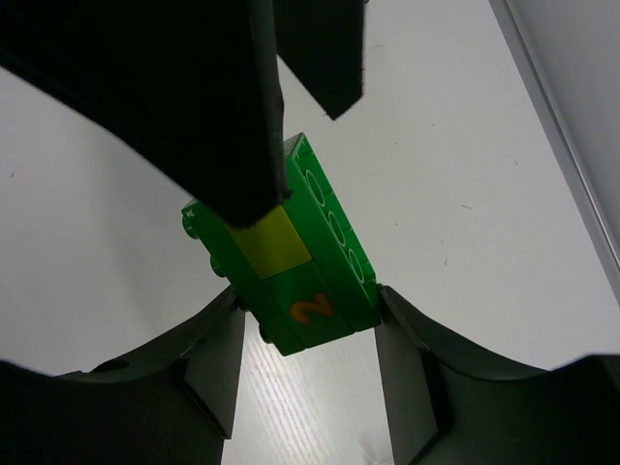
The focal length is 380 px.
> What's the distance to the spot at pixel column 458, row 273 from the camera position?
about 42.1 cm
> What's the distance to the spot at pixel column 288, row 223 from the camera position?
about 11.1 cm
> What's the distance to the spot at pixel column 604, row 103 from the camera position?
about 46.7 cm
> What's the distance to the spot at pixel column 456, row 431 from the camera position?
about 6.5 cm
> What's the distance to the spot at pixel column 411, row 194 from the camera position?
about 41.8 cm
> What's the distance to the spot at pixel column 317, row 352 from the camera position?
about 37.1 cm
